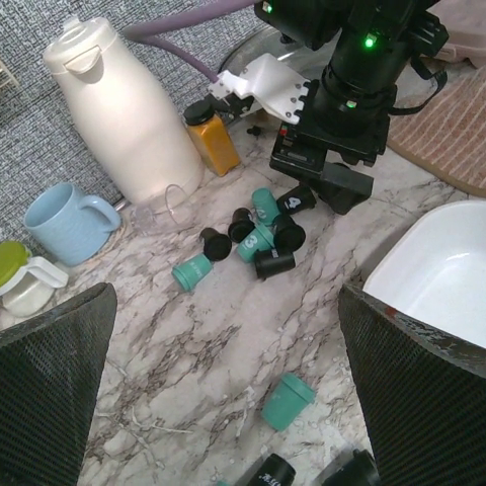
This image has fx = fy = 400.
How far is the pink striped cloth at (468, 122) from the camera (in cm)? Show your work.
Physical span ≈ 13.8 cm
Endpoints: (451, 185), (485, 66)
Span in pixels = √((485 − 451)² + (185 − 66)²) = 124 px
Depth = focal length × physical span ÷ span in pixels = 400 × 13.8 ÷ 124 = 44.5 cm
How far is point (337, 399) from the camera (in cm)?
34.6
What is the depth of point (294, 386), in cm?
33.3
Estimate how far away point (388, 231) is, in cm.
43.5
